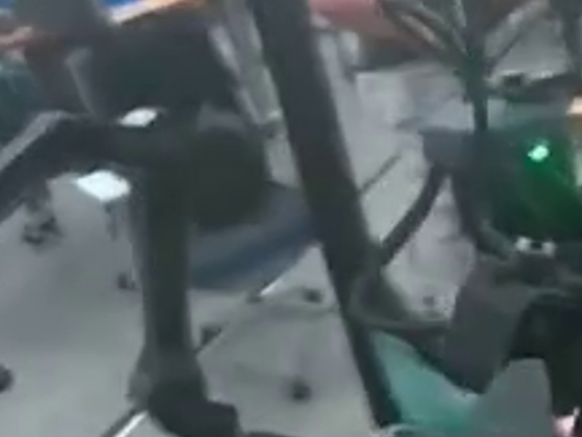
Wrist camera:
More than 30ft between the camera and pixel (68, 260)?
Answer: no
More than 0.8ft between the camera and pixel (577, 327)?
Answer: yes
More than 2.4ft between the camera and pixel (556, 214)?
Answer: no
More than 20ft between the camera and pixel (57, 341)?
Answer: no
